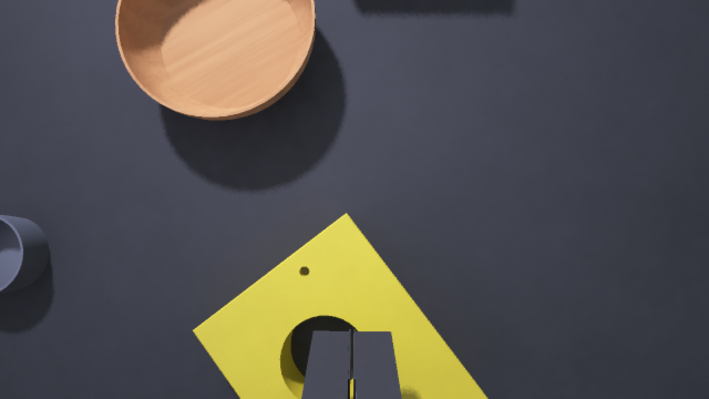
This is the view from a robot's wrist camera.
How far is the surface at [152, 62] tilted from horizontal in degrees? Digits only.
52
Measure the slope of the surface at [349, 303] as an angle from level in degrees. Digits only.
0
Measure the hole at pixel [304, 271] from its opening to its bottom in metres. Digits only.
0.006
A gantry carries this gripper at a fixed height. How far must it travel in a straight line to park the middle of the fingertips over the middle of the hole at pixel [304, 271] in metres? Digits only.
0.032
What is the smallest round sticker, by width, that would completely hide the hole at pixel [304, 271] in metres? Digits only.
0.004
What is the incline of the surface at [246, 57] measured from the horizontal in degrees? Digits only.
0
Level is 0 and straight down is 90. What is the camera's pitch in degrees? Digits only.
85
